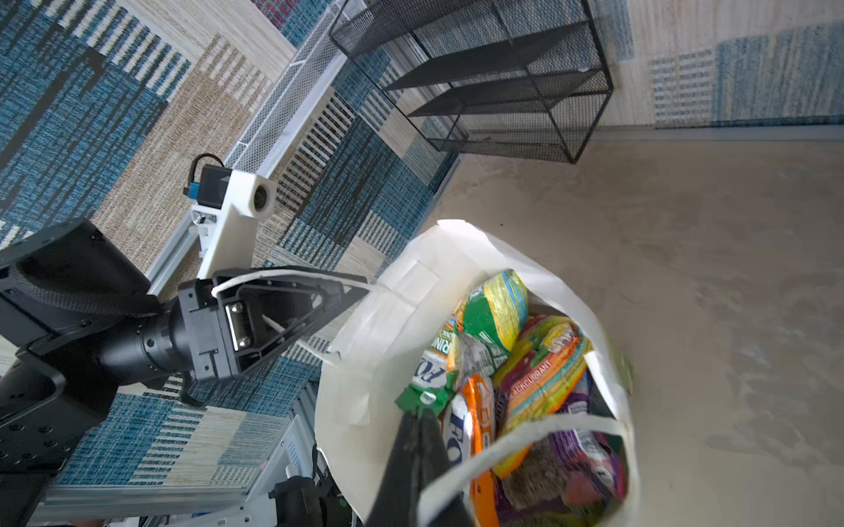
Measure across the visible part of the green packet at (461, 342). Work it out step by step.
Physical size: about 5.7 cm
Edges: (442, 328), (496, 368)
Apparent size = sqrt((496 - 442)^2 + (368 - 328)^2) = 67 px
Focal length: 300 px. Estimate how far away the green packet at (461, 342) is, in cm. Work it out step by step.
Distance from the camera = focal length * physical size / apparent size = 300 * 5.7 / 67 = 25.5 cm
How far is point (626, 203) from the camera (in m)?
0.439
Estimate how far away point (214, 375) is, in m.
0.189
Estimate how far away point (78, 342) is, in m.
0.218
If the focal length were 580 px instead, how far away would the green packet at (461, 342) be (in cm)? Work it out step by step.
Distance from the camera = focal length * physical size / apparent size = 580 * 5.7 / 67 = 49.3 cm
